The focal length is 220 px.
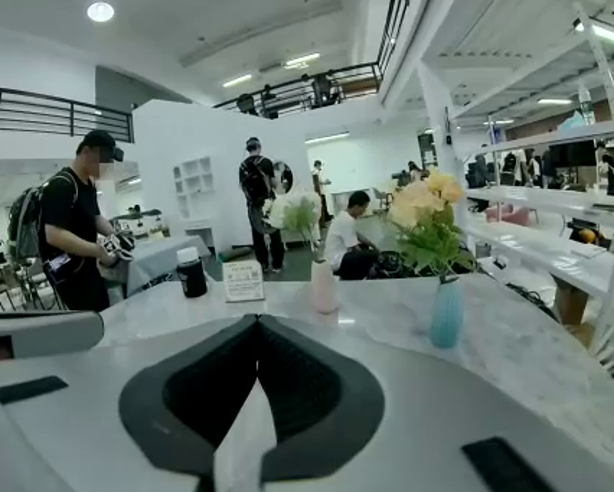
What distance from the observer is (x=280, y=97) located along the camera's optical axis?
4.49 metres

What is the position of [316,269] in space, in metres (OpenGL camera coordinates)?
(0.022, -0.054, -0.519)

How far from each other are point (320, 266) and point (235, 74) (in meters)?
6.46

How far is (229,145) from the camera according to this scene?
11.283 feet

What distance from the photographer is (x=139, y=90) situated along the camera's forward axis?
355.1 cm

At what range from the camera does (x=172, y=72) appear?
13.494 feet

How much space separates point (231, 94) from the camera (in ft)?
15.67

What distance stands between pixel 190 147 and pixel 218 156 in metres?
0.62

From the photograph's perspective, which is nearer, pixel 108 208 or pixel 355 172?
pixel 108 208

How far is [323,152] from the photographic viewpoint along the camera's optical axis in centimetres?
492.0

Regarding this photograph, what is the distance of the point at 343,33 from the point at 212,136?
433.4cm

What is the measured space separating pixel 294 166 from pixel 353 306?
3.36m

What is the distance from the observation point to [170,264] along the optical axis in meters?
1.39

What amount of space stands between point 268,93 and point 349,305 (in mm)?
5619

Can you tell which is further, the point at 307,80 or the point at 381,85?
the point at 307,80

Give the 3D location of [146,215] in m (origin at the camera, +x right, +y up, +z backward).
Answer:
(-2.868, 0.477, -3.213)

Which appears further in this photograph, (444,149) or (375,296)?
(444,149)

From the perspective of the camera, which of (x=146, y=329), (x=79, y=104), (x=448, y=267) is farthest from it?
(x=79, y=104)

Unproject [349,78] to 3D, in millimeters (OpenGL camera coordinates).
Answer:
(1186, 3857, -4320)

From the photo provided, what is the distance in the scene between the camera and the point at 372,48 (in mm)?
3833

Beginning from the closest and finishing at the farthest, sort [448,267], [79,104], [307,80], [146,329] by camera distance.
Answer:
[448,267] < [146,329] < [79,104] < [307,80]

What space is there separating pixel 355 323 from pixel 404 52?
11.727 ft

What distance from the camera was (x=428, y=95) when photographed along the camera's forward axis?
2.22 meters
